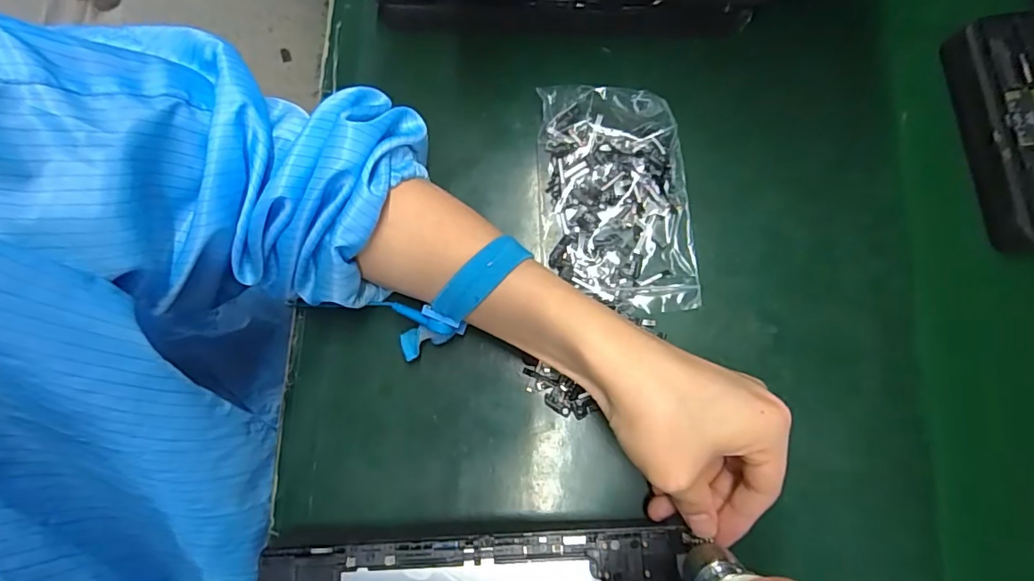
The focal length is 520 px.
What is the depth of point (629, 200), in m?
0.314
